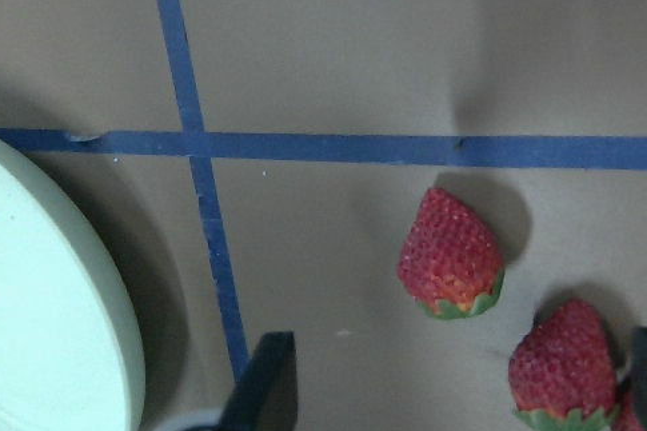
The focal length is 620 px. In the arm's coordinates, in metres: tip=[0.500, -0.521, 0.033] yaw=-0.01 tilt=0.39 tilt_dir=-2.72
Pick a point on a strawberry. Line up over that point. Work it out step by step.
Strawberry: at (452, 264)
Spot straight below the gripper: (482, 306)
Offset right in the picture ≈ -0.009 m
Offset up in the picture ≈ 0.013 m
Picture right, in the arm's axes = (cos(yaw), sin(yaw)) = (cos(-0.01), sin(-0.01)) = (1.000, -0.010)
Picture up, in the arm's axes = (-sin(yaw), cos(yaw)) = (0.010, 1.000)
Move = offset right · picture right + offset up · picture up = -0.009 · (1.000, -0.010) + 0.013 · (0.010, 1.000) = (-0.009, 0.013) m
Target = tip + move = (0.500, -0.521) + (-0.009, 0.013) = (0.491, -0.508) m
Length of the move = √((-0.009)² + 0.013²) = 0.016 m
Lined up before moving (within 0.02 m)? 0.016 < 0.02, so yes
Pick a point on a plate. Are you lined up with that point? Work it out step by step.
Plate: at (63, 346)
Spot straight below the gripper: (482, 306)
Offset right in the picture ≈ -0.198 m
Offset up in the picture ≈ -0.067 m
Picture right, in the arm's axes = (cos(yaw), sin(yaw)) = (cos(-0.01), sin(-0.01)) = (1.000, -0.010)
Picture up, in the arm's axes = (-sin(yaw), cos(yaw)) = (0.010, 1.000)
Move = offset right · picture right + offset up · picture up = -0.198 · (1.000, -0.010) + (-0.067) · (0.010, 1.000) = (-0.199, -0.065) m
Target = tip + move = (0.500, -0.521) + (-0.199, -0.065) = (0.301, -0.586) m
Length of the move = √((-0.199)² + (-0.065)²) = 0.209 m
Lined up (within 0.02 m)? 0.209 ≥ 0.02, so no
